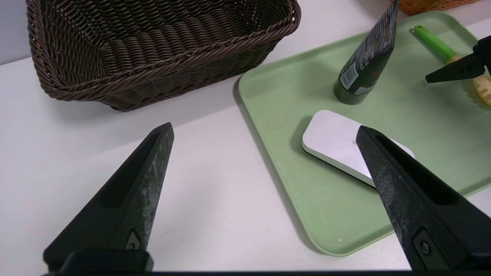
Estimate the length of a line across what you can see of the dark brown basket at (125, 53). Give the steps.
Physical size: about 26.7 cm
Opposite edges: (32, 55), (266, 55)
Size in the image = 266 - 32 = 234 px
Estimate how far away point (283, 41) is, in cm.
40.3
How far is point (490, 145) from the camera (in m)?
0.319
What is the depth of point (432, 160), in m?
0.313
